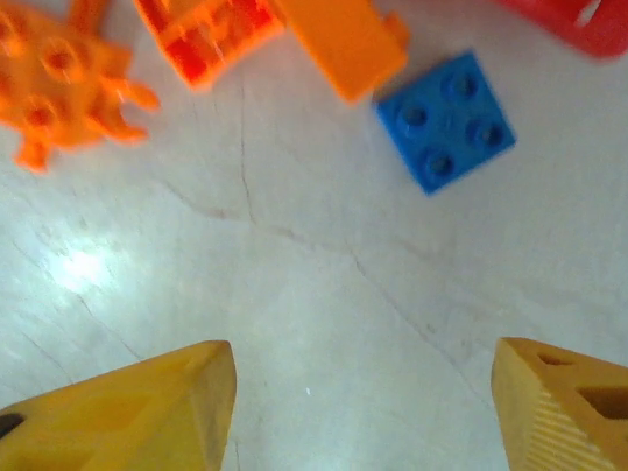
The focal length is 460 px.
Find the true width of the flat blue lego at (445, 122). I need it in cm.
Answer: About 3.1 centimeters
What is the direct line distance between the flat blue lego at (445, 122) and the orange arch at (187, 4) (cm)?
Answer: About 8.0 centimeters
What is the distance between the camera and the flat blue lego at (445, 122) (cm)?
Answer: About 13.2 centimeters
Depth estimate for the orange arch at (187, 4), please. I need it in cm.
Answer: About 12.6 centimeters
